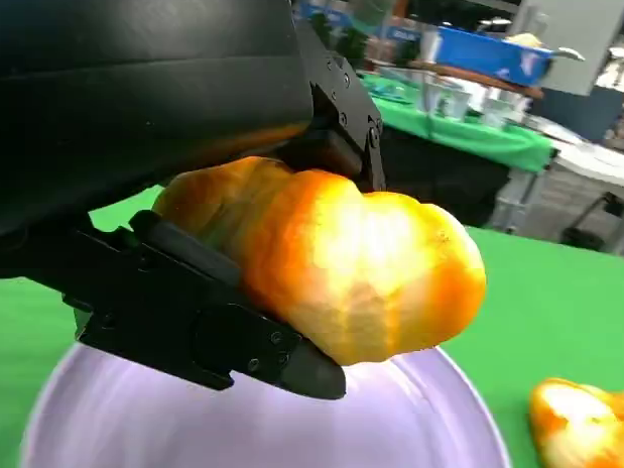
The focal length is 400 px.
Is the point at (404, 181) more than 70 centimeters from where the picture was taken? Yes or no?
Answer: yes
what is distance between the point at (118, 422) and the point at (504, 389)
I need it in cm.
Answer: Looks like 21.3 centimeters.
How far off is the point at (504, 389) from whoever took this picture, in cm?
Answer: Roughly 23.9 centimeters.
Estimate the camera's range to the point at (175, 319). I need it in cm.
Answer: Roughly 8.6 centimeters.
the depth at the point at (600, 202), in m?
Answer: I'd estimate 2.368 meters.
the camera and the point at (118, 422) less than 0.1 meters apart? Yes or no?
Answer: no
